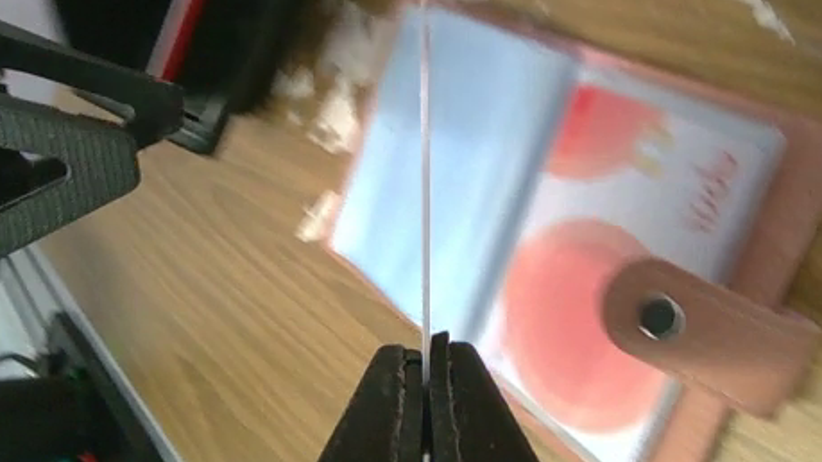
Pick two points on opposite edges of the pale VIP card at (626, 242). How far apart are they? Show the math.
Actual size ≈ 9.2 cm
Endpoints: (549, 426), (687, 99)
Apparent size = √((687 - 549)² + (426 - 99)²) = 355 px
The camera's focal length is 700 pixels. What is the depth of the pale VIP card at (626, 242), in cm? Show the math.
Depth = focal length × actual size / apparent size = 700 × 9.2 / 355 = 18.1 cm
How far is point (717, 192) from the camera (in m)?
0.160
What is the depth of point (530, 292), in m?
0.196
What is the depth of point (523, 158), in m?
0.202
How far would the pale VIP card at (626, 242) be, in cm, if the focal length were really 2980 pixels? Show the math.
Depth = focal length × actual size / apparent size = 2980 × 9.2 / 355 = 77.2 cm
